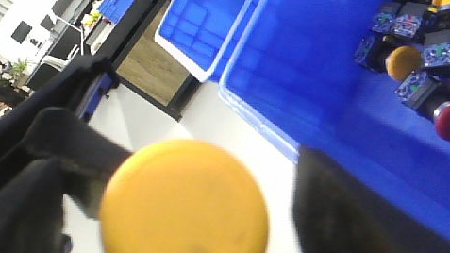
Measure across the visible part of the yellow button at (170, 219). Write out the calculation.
Physical size ≈ 3.7 cm
Edges: (100, 219), (267, 219)
Apparent size = 267 − 100 = 167 px
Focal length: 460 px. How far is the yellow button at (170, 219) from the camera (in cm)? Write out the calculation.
Distance = focal length × physical size ÷ apparent size = 460 × 3.7 ÷ 167 = 10.2 cm
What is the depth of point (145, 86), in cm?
283.1
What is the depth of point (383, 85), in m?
0.531
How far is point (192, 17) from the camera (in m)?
0.961
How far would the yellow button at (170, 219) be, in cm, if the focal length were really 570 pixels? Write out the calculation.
Distance = focal length × physical size ÷ apparent size = 570 × 3.7 ÷ 167 = 12.6 cm
